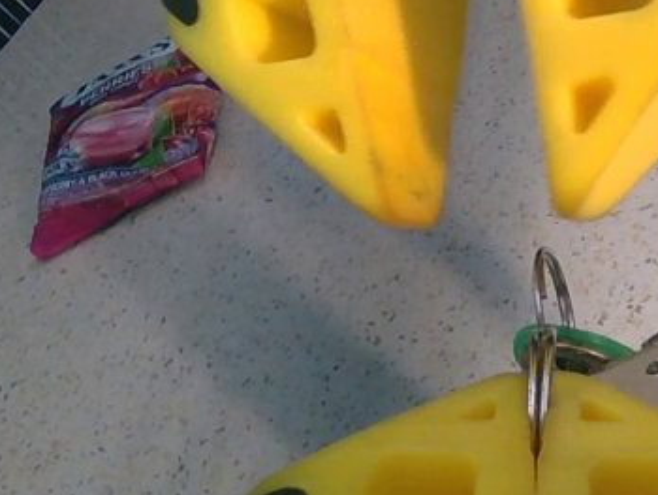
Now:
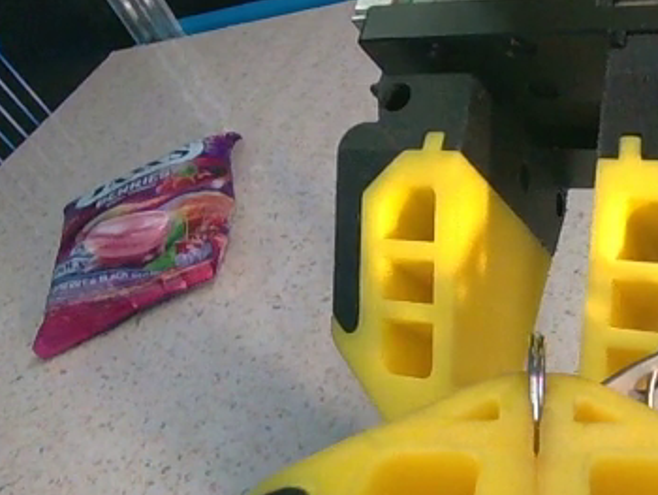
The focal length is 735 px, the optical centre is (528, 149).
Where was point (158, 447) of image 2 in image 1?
[160, 341]
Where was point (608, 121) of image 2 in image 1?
moved
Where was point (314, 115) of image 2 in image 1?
hidden
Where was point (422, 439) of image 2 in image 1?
on the gripper
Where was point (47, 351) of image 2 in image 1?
[45, 252]
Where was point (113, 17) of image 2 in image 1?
out of view
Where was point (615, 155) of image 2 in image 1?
moved
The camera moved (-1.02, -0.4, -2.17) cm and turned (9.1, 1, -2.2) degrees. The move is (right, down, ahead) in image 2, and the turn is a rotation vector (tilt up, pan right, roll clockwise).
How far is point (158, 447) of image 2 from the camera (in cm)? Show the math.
In image 1: (160, 341)
Lens distortion: small
Corrected for the turn = (160, 341) rotated by (-9.1, -1, 2.2) degrees = (113, 459)
Shift in x = 113 - 158 = -45 px
Pixels from centre = 113 - 528 = -415 px
Depth = (focal length * move right - pixels from centre * move ahead) / shift = (735 * (-1.02) - (-415) * (-2.17)) / (-45) = (-749.7 - 900.55) / (-45) = -1650.25 / (-45) = 36.7 cm
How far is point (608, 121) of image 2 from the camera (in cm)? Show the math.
In image 1: it moved, so can't triangulate
Depth ≈ 12.0 cm
